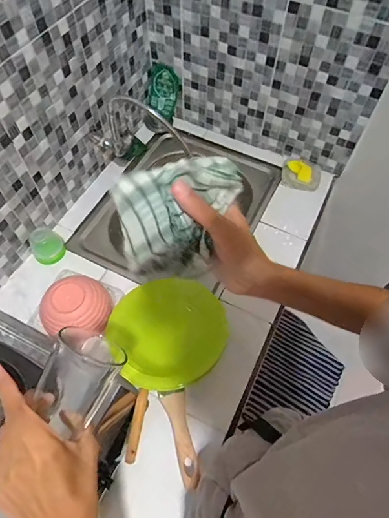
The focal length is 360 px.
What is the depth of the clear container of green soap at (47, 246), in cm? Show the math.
Edges: (46, 227), (46, 265)
Actual size ≈ 8.8 cm
Size in the image = 265 - 227 = 38 px
Distance from the camera = focal length · actual size / size in the image = 360 · 8.8 / 38 = 83.4 cm
